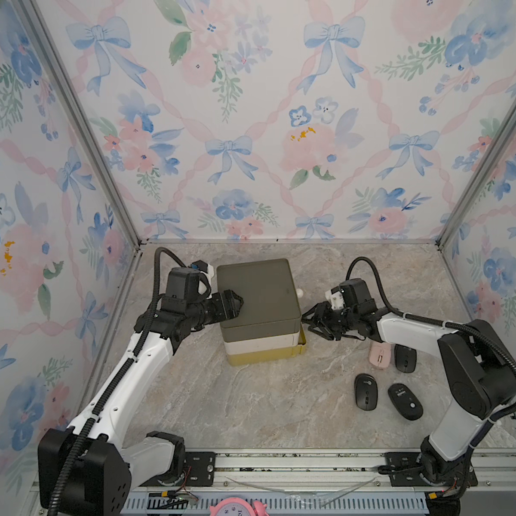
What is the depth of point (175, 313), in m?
0.615
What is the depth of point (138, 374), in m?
0.484
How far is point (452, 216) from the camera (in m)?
1.169
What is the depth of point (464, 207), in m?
1.110
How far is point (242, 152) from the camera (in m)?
0.998
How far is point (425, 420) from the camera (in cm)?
83.9
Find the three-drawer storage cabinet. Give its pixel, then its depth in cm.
(268, 325), 77.3 cm
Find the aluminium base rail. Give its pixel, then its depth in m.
(513, 470), 0.776 m
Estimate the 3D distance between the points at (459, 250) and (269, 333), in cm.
84.1
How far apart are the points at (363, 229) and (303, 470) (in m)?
0.845
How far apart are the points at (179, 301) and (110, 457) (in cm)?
28.0
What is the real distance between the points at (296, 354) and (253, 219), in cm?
53.1
